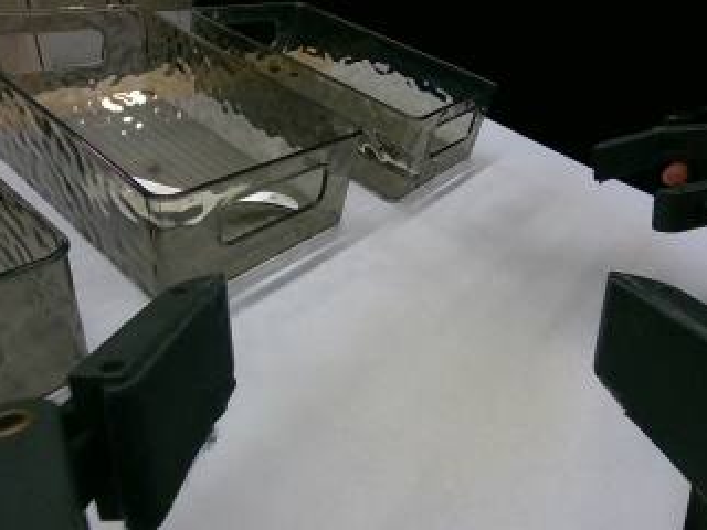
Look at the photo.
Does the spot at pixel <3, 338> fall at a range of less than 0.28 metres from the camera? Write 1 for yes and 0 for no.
1

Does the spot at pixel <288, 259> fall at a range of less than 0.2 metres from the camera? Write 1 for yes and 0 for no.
0

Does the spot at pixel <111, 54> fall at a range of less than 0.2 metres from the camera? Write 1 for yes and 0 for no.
0

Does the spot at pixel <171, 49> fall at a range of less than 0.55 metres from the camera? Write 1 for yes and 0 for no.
1

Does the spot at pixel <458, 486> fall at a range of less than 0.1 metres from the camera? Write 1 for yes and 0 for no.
0

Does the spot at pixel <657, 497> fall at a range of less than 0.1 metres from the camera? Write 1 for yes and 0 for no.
0

